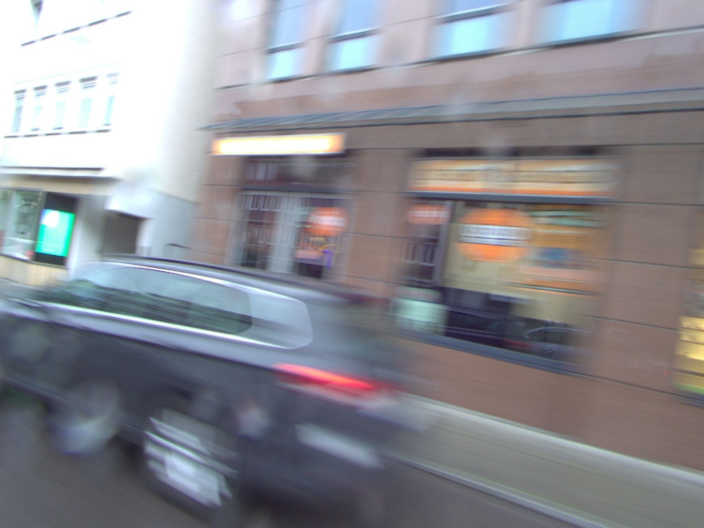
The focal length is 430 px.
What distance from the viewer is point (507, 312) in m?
5.95

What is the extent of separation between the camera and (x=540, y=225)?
5746 millimetres

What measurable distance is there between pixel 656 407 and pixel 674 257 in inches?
62.4

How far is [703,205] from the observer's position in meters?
4.76

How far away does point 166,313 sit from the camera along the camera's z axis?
10.6 feet

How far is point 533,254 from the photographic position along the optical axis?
227 inches

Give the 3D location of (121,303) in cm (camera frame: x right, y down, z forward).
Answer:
(-178, 30, 331)

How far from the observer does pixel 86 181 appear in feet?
36.5

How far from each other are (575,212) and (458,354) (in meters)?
2.32

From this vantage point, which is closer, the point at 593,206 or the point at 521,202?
the point at 593,206

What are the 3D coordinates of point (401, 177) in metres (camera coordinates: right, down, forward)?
(0.75, -1.26, 6.60)

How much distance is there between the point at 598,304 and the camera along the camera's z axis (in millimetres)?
5143

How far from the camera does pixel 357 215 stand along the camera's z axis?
6944 mm

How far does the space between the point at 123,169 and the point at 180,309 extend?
896 cm

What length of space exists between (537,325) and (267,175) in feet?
21.9

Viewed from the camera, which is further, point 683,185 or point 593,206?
point 593,206

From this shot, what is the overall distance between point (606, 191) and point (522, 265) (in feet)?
4.18

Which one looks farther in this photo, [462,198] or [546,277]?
[462,198]

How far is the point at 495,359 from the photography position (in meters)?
5.72

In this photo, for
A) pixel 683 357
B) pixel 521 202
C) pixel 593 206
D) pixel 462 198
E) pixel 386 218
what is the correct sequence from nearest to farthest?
pixel 683 357 < pixel 593 206 < pixel 521 202 < pixel 462 198 < pixel 386 218

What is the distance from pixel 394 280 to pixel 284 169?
410 cm

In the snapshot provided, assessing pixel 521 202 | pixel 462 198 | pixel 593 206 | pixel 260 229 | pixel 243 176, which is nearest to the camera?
pixel 593 206

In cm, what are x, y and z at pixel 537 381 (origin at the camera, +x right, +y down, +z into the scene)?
(232, 142, 545)
